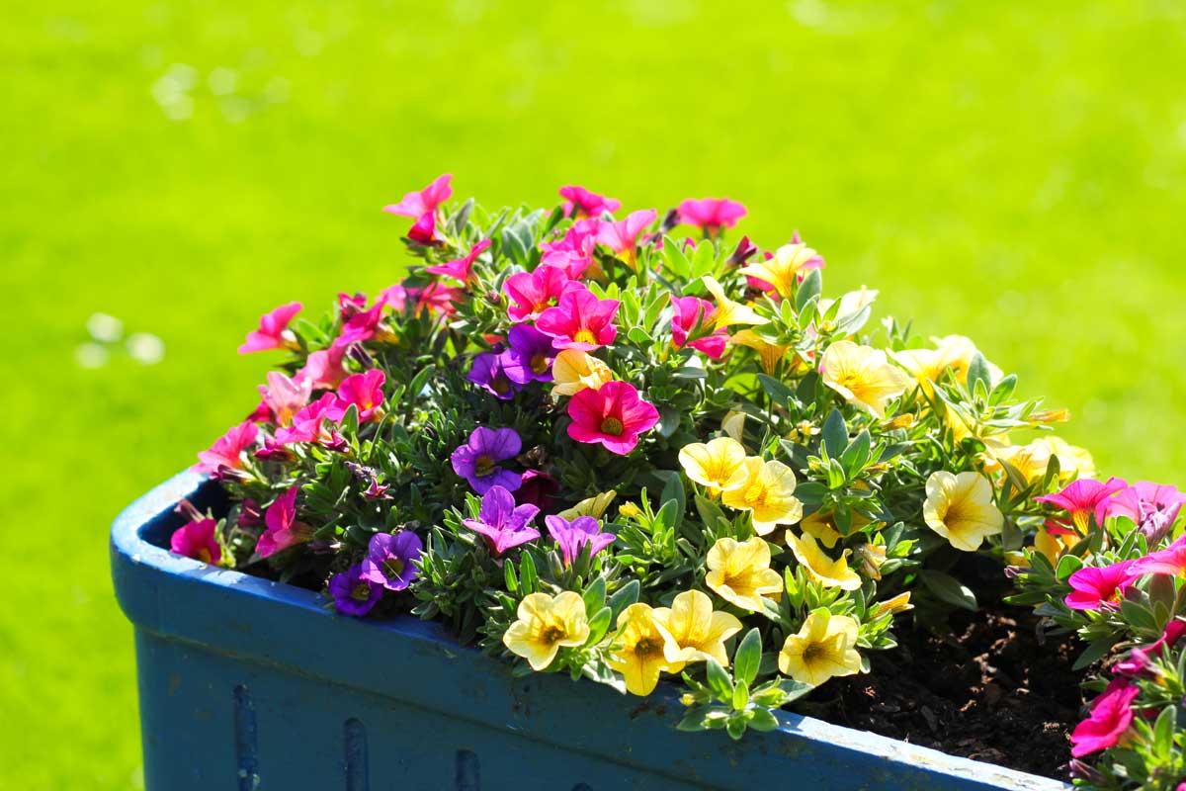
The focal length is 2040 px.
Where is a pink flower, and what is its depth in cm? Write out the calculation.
Pixel: (611, 416)
Endpoints: (568, 415), (658, 418)
Apparent span = √((658 − 568)² + (418 − 415)²) = 90 px
Real span ≈ 3.0 cm
Depth = focal length × real span ÷ apparent span = 2040 × 3.0 ÷ 90 = 68.0 cm
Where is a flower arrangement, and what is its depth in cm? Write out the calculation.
Pixel: (641, 460)
Endpoints: (201, 453), (1168, 517)
Apparent span = √((1168 − 201)² + (517 − 453)²) = 969 px
Real span ≈ 34.1 cm
Depth = focal length × real span ÷ apparent span = 2040 × 34.1 ÷ 969 = 71.8 cm
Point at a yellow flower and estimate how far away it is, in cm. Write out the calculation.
Pixel: (640, 649)
Endpoints: (636, 604), (644, 694)
Apparent span = √((644 − 636)² + (694 − 604)²) = 90 px
Real span ≈ 2.9 cm
Depth = focal length × real span ÷ apparent span = 2040 × 2.9 ÷ 90 = 65.7 cm
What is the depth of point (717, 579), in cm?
66.4
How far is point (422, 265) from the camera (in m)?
0.812
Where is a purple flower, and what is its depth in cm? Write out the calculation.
Pixel: (503, 521)
Endpoints: (481, 509), (538, 537)
Apparent span = √((538 − 481)² + (537 − 509)²) = 64 px
Real span ≈ 2.1 cm
Depth = focal length × real span ÷ apparent span = 2040 × 2.1 ÷ 64 = 66.9 cm
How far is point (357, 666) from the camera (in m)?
0.678
